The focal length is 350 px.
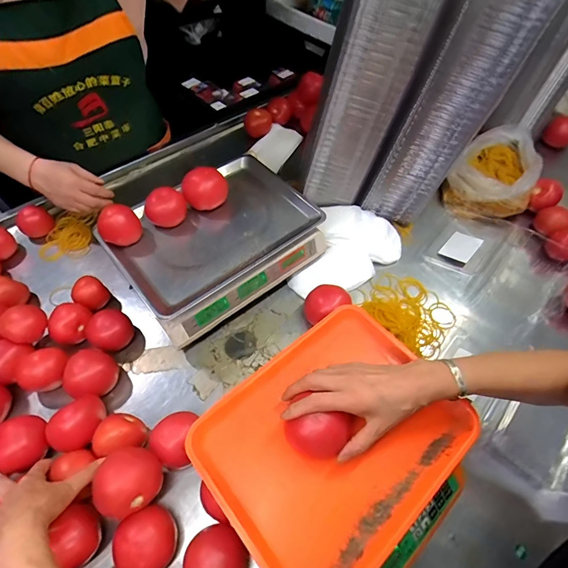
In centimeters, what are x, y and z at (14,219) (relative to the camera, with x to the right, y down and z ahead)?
(-54.5, -13.0, 70.5)

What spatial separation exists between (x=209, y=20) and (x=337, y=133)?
3.494 ft

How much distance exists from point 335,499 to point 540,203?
771 mm

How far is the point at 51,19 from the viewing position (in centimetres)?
56.1

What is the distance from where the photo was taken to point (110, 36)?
0.623 meters

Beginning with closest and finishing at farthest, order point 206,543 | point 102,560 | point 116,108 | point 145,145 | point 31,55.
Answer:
point 206,543
point 102,560
point 31,55
point 116,108
point 145,145

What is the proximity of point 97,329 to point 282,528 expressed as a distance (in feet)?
1.324

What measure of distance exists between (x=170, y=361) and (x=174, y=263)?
6.58 inches

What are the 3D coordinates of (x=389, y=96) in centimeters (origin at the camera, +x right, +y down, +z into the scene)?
(17.1, -30.4, 55.7)

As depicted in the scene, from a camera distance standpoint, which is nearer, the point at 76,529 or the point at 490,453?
the point at 76,529

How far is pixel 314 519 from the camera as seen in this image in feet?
1.235

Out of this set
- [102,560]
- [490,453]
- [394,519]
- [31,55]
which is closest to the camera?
[394,519]

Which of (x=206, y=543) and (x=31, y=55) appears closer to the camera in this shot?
(x=206, y=543)

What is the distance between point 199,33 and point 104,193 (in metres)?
0.988

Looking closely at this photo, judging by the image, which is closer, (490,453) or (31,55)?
(490,453)

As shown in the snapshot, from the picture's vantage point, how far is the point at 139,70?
2.475ft

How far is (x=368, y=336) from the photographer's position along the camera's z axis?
49.5cm

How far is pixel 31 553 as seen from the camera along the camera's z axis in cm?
31.3

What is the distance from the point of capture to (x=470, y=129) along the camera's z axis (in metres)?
0.586

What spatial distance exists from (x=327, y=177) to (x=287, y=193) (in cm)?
9.1

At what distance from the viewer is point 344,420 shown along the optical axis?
37.2cm

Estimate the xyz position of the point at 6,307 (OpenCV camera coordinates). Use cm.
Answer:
(-47.7, 4.0, 60.0)

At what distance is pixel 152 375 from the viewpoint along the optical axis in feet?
1.907
